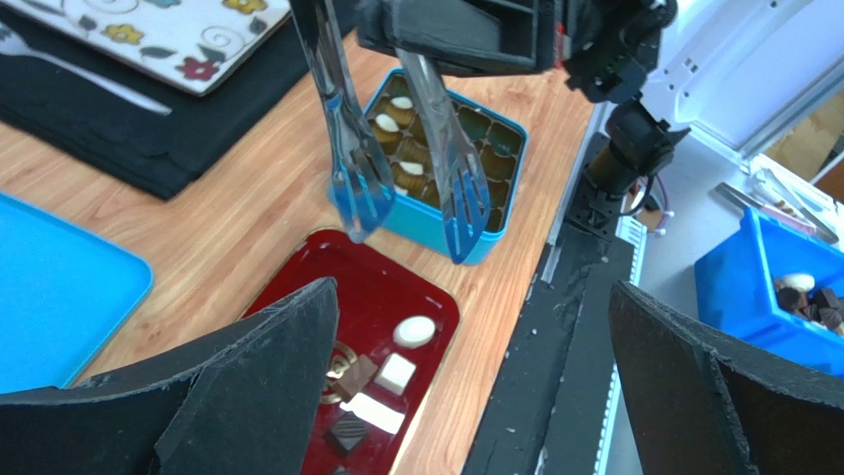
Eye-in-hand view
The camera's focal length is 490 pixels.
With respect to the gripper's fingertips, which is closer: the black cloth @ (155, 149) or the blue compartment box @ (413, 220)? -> blue compartment box
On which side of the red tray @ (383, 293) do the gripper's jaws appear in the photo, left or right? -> right
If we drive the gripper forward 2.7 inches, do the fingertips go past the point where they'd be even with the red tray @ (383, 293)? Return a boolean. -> False
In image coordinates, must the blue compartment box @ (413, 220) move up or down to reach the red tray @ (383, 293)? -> down
